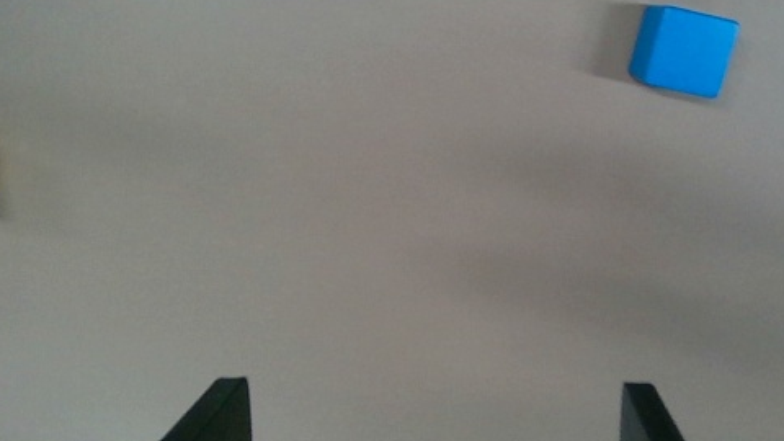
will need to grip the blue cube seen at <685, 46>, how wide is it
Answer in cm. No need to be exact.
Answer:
6 cm or so.
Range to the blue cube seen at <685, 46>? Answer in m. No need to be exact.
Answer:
Close to 0.39 m.
